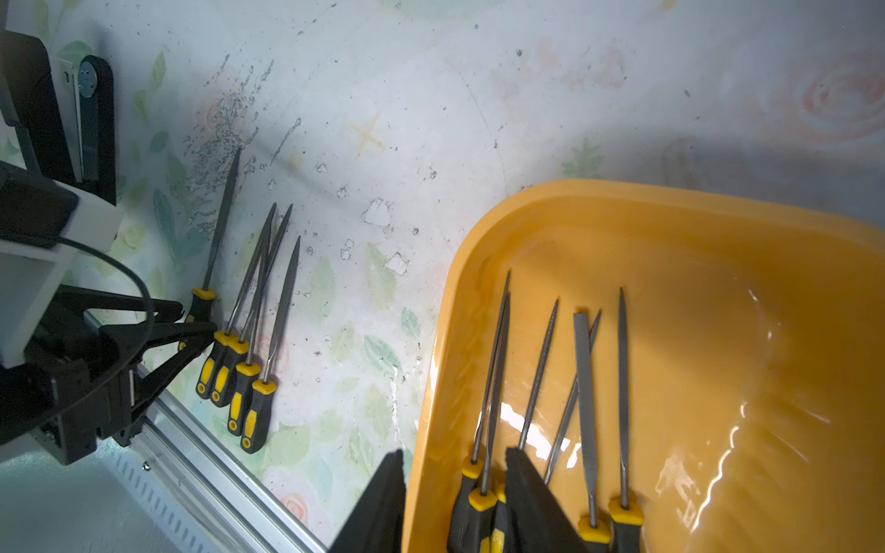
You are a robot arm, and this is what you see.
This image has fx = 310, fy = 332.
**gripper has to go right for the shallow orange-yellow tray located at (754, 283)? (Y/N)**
Y.

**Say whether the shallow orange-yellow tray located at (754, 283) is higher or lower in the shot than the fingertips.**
Higher.

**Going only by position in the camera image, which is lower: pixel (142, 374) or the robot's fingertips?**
The robot's fingertips.

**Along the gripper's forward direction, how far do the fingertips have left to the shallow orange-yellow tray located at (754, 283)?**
Around 3.0in.

